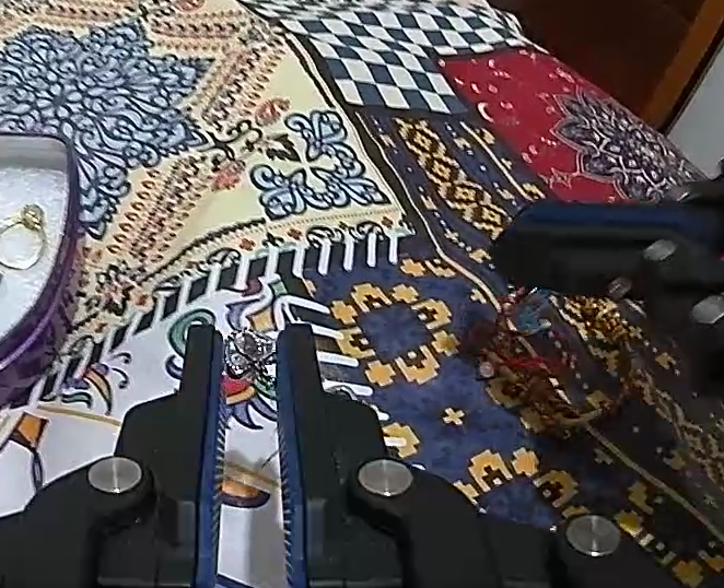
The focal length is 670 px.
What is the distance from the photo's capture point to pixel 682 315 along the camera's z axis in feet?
0.404

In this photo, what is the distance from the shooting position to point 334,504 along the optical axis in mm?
83

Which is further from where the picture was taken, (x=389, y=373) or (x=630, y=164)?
(x=630, y=164)

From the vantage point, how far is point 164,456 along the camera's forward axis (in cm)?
8.7

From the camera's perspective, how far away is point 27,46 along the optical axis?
283mm

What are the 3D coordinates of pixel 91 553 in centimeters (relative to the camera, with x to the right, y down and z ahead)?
(-2.9, 3.1, 6.8)

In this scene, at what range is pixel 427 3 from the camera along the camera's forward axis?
1.328 feet

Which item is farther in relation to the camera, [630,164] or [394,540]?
[630,164]

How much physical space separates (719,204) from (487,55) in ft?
0.824

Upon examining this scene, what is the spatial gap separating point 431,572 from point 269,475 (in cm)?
10.9

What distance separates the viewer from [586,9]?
73.73 inches

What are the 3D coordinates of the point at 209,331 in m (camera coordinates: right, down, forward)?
(-0.026, 0.007, 0.114)

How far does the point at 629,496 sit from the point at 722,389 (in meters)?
0.088

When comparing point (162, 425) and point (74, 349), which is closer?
point (162, 425)

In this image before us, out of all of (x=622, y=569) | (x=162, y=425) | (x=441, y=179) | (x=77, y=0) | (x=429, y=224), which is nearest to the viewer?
(x=622, y=569)

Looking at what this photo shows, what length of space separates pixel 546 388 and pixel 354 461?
135 mm

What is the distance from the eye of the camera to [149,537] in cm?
7.5

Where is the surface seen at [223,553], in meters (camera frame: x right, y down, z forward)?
(-0.032, 0.066, 0.157)

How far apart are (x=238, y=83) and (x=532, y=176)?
0.146m

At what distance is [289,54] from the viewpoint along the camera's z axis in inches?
11.23

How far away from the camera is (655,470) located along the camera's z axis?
0.188 meters

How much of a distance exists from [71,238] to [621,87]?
1.874 m

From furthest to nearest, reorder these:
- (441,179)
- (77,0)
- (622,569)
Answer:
(77,0), (441,179), (622,569)
